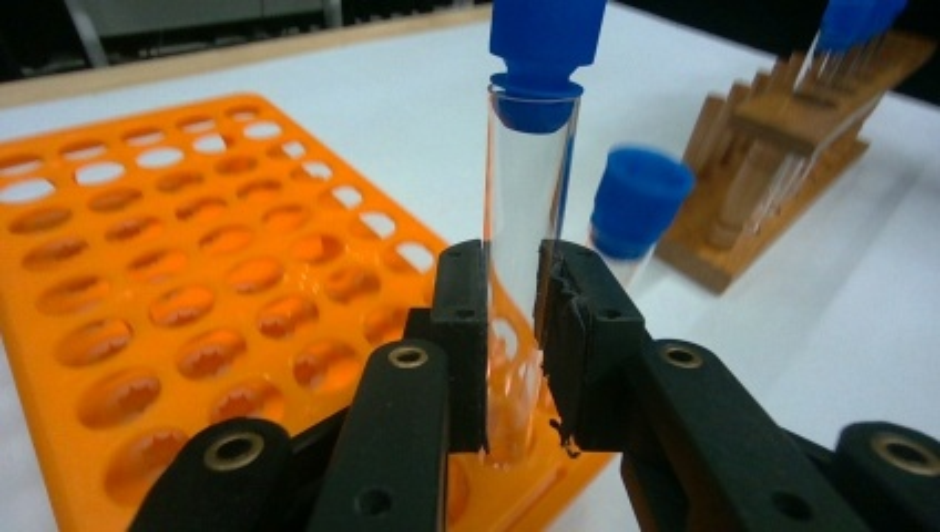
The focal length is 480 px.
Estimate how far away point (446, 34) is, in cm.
49.8
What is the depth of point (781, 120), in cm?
19.6
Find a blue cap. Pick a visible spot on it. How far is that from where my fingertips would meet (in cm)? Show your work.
Where the fingertips would meet: pixel (511, 298), depth: about 11.4 cm
Blue cap: pixel (648, 182), depth: about 8.9 cm
Forward = object depth - fingertip depth = 8.9 - 11.4 = -2.5 cm
Right of the fingertips: about 2.3 cm
Down from the fingertips: about -2.3 cm
Straight-line distance = sqrt(forward^2 + right^2 + down^2) = sqrt((-2.5)^2 + 2.3^2 + (-2.3)^2) = 4.1 cm
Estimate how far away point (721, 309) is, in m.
0.235
